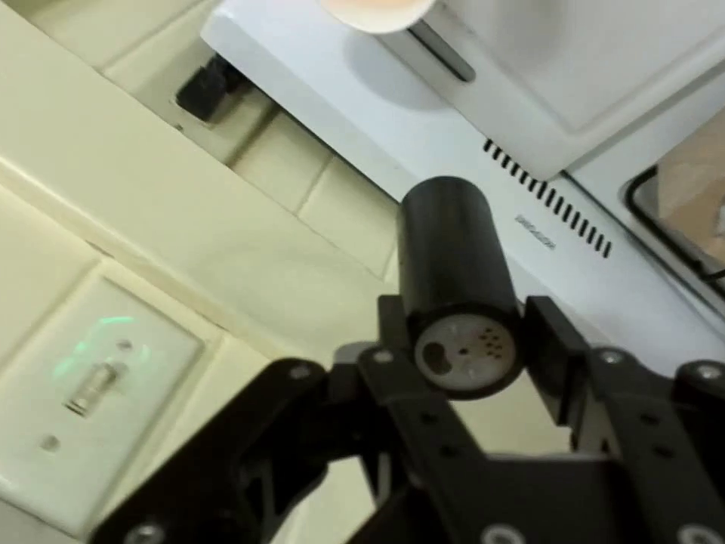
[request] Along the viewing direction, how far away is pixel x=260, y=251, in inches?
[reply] 14.9
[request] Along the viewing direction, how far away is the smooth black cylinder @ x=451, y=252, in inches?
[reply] 6.7
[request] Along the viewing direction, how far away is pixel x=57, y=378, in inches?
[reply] 12.1
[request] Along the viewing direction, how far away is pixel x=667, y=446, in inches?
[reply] 3.5
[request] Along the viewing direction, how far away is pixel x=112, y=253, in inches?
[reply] 13.7
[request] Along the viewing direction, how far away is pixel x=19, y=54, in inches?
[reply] 13.3
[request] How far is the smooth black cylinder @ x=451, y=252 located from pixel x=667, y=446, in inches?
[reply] 3.6
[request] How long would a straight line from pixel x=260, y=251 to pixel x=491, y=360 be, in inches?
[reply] 9.6
